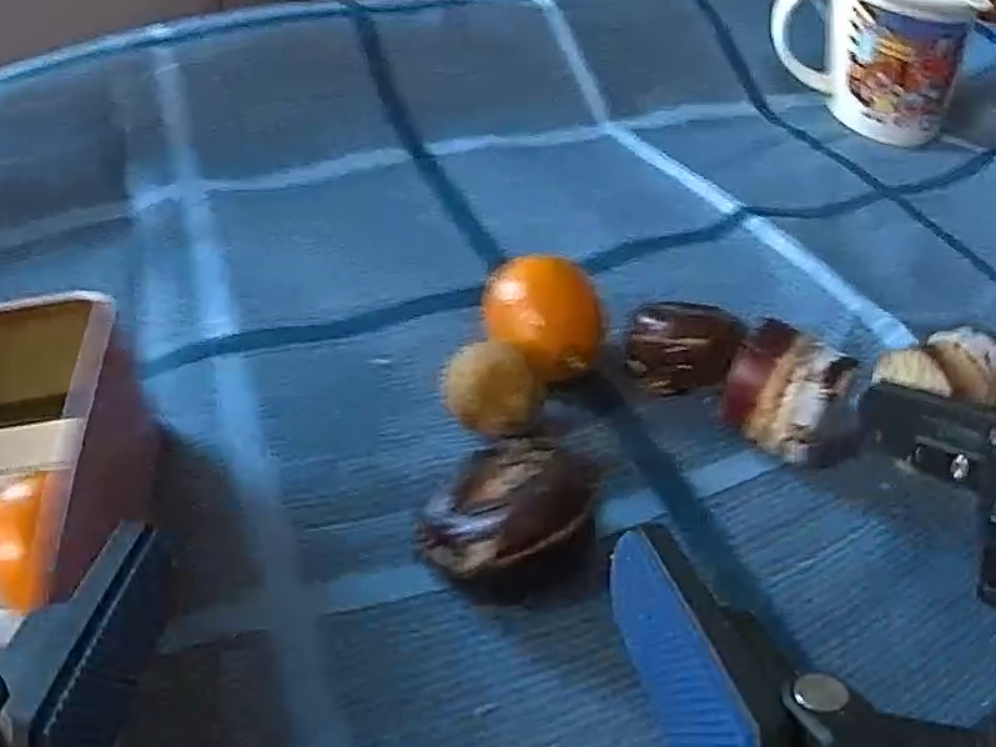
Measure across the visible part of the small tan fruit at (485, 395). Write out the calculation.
Actual size: about 2.5 cm
Edges: (457, 420), (527, 359)
Size in the image = sqrt((527 - 457)^2 + (420 - 359)^2) = 93 px
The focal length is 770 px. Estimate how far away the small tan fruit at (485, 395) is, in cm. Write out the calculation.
Distance from the camera = focal length * actual size / size in the image = 770 * 2.5 / 93 = 20.7 cm
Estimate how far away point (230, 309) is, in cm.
27.0
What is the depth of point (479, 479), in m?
0.172
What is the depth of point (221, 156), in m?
0.342
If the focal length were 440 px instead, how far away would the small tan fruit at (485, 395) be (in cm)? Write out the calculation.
Distance from the camera = focal length * actual size / size in the image = 440 * 2.5 / 93 = 11.8 cm
